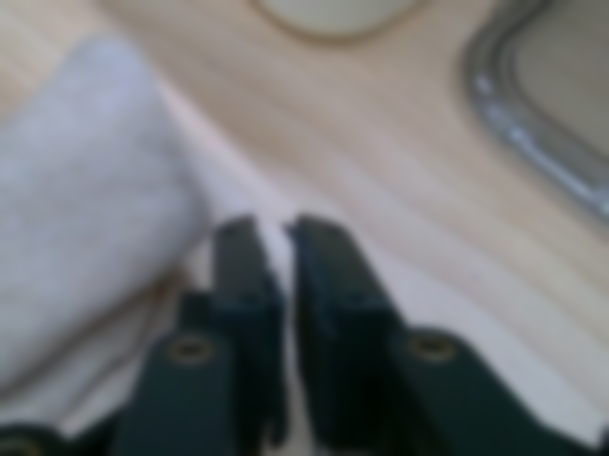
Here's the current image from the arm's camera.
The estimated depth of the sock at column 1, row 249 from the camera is 9.1 cm.
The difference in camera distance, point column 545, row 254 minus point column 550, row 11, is -3.6 cm.
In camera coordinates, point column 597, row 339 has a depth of 13.5 cm.
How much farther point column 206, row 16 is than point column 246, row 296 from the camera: 9.6 cm.
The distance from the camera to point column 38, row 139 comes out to 9.4 cm.
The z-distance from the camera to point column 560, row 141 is 15.4 cm.
